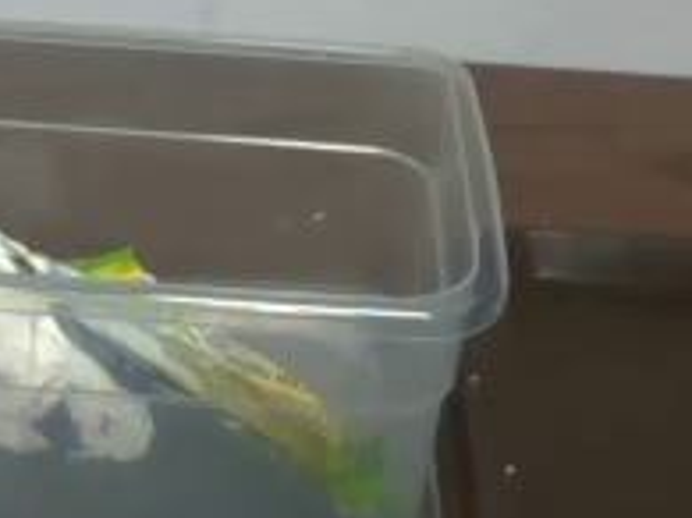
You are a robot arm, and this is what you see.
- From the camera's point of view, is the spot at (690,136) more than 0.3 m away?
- Yep.
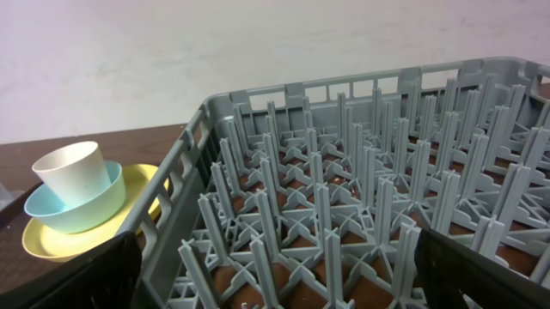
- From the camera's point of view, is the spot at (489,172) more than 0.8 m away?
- Nope.
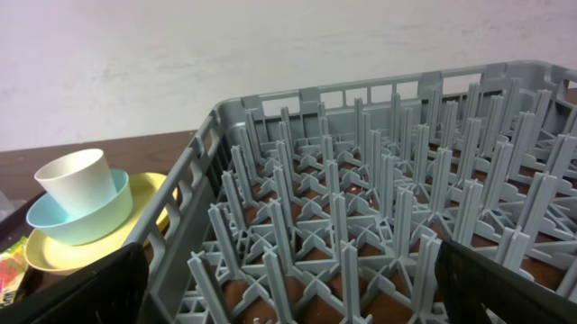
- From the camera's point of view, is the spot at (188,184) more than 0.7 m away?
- Nope.
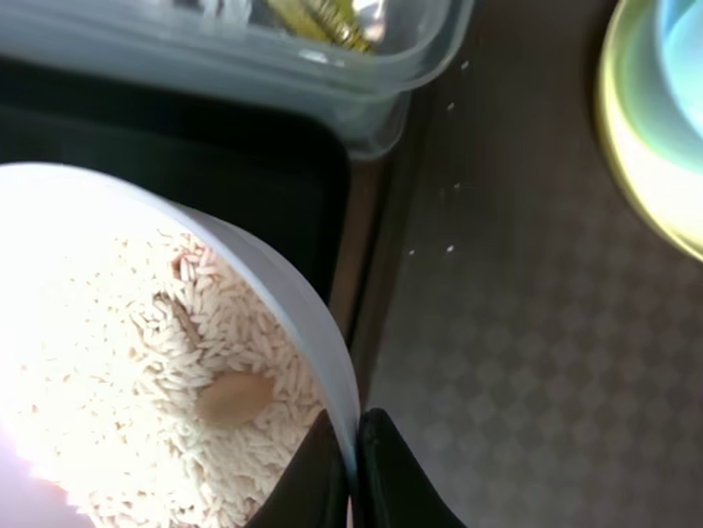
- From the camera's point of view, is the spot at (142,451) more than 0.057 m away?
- Yep.
